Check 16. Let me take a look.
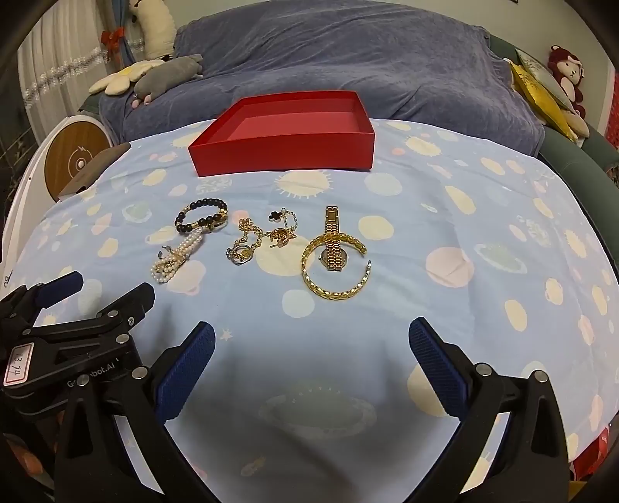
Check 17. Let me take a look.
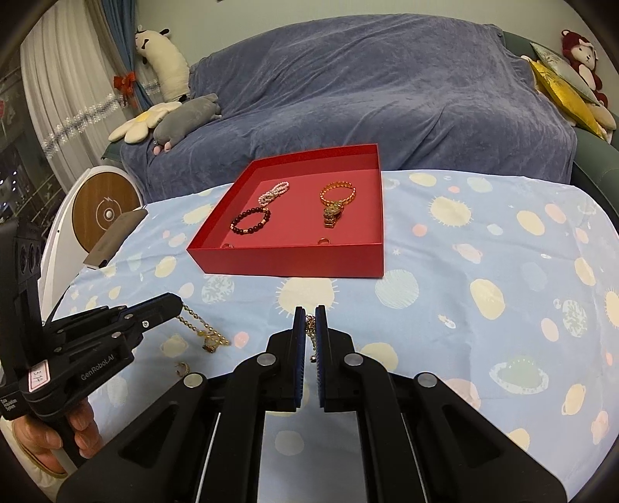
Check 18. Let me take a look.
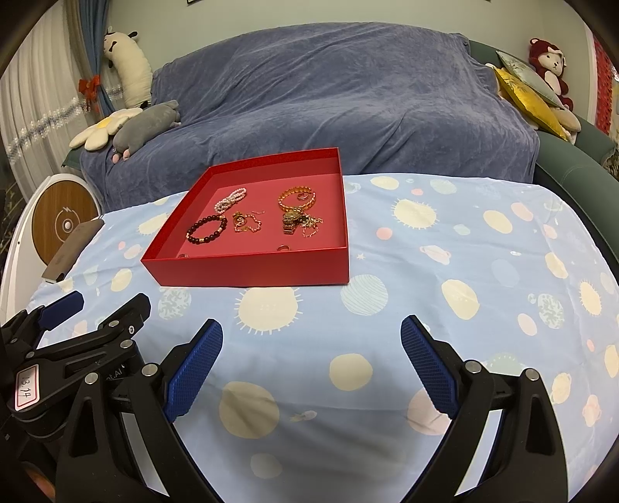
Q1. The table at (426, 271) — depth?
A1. 9 inches

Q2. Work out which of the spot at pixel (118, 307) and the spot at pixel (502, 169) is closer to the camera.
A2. the spot at pixel (118, 307)

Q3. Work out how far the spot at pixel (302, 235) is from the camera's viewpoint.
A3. 12 inches

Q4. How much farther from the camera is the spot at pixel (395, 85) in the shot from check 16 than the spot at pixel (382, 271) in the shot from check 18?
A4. 17 inches

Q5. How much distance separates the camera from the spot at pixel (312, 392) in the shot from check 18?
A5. 6 inches

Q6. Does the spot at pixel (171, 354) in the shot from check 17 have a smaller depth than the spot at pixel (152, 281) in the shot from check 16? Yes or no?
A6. no

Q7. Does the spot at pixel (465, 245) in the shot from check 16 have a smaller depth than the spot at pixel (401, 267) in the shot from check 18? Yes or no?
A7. yes

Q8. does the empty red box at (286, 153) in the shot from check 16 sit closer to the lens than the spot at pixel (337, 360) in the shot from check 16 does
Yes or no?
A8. no

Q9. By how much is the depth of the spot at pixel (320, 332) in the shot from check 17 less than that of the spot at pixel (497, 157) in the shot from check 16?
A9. 9 inches

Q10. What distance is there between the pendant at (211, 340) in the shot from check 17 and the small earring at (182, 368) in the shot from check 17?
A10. 2 inches

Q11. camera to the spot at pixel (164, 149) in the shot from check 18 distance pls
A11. 32 inches

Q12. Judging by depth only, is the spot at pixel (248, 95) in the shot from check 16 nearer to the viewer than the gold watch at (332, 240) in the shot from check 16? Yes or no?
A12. no

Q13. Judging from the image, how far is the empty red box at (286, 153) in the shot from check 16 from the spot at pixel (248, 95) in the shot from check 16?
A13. 28 inches

